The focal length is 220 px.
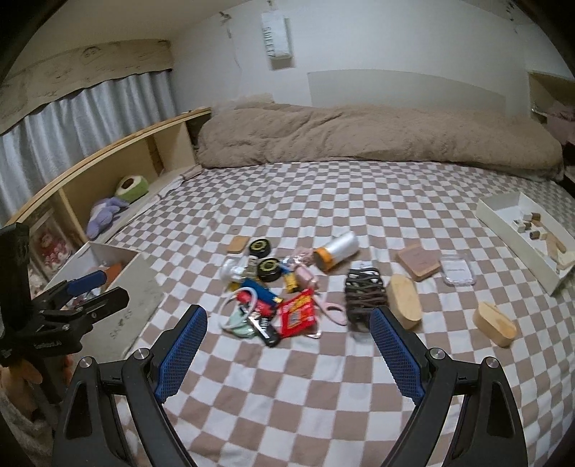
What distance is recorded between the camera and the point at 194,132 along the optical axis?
1015mm

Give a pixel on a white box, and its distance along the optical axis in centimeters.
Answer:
(137, 291), 32.7 centimeters

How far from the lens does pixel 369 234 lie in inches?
17.87

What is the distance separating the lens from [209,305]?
0.376m

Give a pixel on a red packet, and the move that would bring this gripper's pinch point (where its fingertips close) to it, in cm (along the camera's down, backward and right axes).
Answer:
(297,313), offset (5.8, -18.2, 1.1)

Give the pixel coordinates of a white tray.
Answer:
[518,230]

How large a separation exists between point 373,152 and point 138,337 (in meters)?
0.930

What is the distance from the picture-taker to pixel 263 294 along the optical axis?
357 millimetres

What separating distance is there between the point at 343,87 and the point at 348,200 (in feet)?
2.503

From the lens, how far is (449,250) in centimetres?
36.9

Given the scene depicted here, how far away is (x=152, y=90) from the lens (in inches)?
34.97

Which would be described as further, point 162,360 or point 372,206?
point 372,206

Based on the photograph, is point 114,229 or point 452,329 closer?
point 452,329

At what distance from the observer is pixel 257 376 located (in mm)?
257

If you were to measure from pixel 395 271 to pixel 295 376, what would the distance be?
0.815 ft

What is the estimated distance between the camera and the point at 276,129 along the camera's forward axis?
879 millimetres

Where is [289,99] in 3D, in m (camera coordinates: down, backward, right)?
(-0.794, -1.002, 0.003)

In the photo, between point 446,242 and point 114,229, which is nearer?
point 446,242

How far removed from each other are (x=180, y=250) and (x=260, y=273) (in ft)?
0.851

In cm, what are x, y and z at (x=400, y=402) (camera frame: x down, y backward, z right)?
(18.2, -19.0, 13.1)
